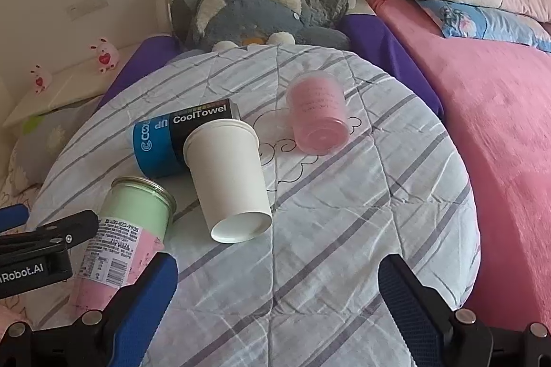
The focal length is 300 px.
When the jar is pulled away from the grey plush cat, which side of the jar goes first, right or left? left
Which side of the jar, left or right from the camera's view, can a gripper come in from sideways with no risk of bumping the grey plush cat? left
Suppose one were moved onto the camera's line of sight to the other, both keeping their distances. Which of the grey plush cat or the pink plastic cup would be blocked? the grey plush cat
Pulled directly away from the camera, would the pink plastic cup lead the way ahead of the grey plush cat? no
